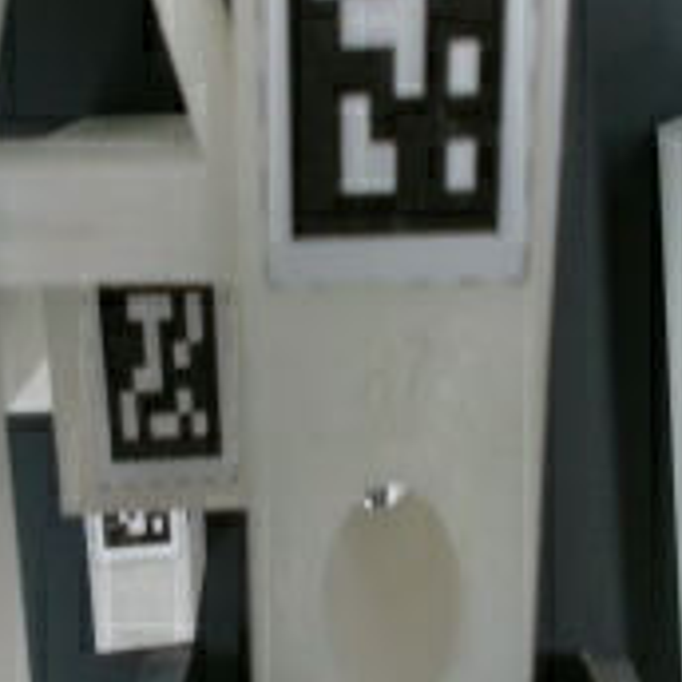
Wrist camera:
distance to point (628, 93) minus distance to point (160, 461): 0.08 m
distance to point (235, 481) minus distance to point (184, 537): -0.08 m
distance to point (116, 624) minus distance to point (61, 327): 0.09 m
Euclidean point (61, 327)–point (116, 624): 0.10 m
